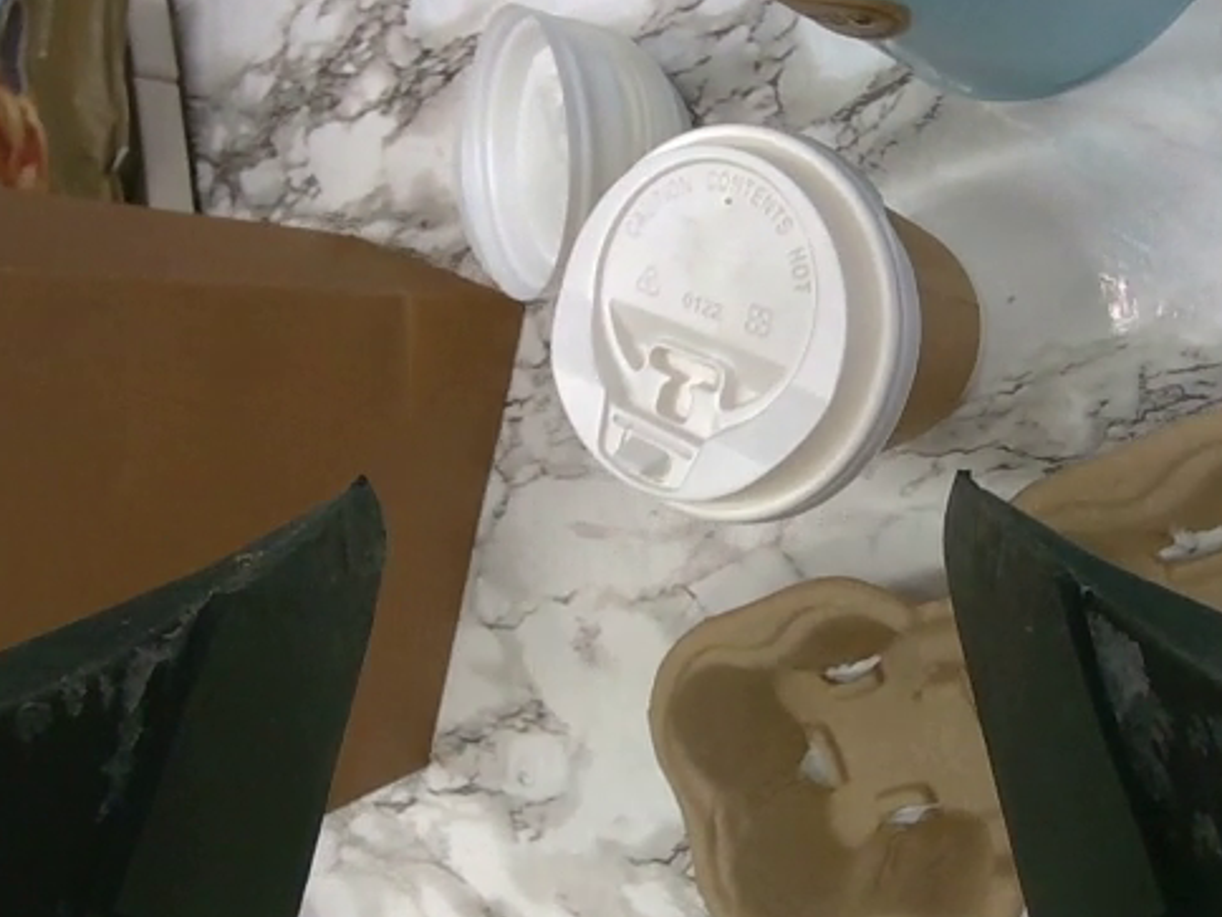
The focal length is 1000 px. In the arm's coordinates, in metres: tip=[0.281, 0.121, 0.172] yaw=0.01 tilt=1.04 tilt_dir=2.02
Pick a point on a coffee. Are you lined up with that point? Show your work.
Coffee: pixel (733, 317)
Where the gripper would land if lowered straight down: (1014, 463)
Offset right in the image ≈ -0.027 m
Offset up in the image ≈ 0.035 m
Image right, in the arm's axes = (cos(yaw), sin(yaw)) = (cos(0.01), sin(0.01)) = (1.000, 0.010)
Image up, in the arm's axes = (-sin(yaw), cos(yaw)) = (-0.010, 1.000)
Move = offset right × image right + offset up × image up = -0.027 × (1.000, 0.010) + 0.035 × (-0.010, 1.000) = (-0.027, 0.035) m
New position = tip + move = (0.281, 0.121) + (-0.027, 0.035) = (0.254, 0.156) m
Distance to move = √((-0.027)² + 0.035²) = 0.044 m
Lined up (within 0.02 m)? 0.044 ≥ 0.02, so no
